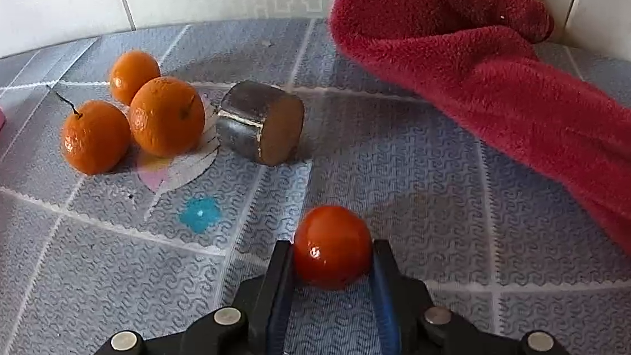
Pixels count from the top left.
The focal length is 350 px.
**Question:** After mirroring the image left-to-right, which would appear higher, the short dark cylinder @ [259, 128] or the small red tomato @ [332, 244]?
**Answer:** The short dark cylinder

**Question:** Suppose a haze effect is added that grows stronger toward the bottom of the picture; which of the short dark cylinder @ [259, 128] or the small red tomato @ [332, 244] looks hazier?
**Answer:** The small red tomato

